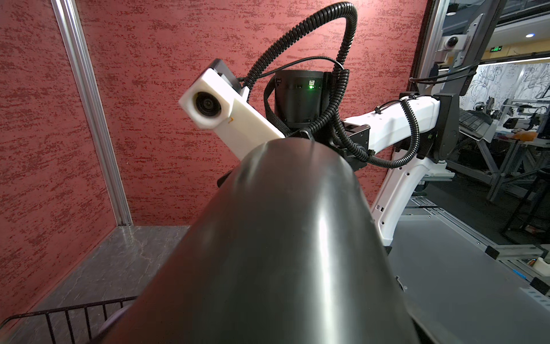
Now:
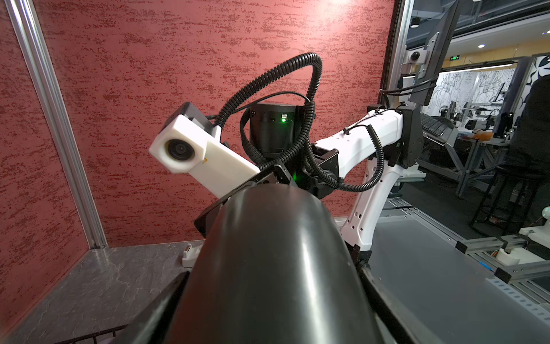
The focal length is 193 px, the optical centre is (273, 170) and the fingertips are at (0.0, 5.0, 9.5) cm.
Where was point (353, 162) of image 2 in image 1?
[383, 143]
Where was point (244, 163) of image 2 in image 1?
[268, 126]
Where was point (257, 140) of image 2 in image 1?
[283, 110]
